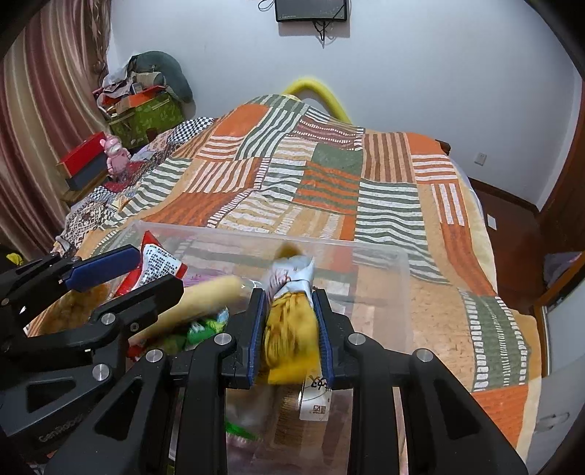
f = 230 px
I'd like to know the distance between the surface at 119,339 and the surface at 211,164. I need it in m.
0.516
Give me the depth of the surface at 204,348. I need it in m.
0.071
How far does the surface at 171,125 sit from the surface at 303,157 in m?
1.399
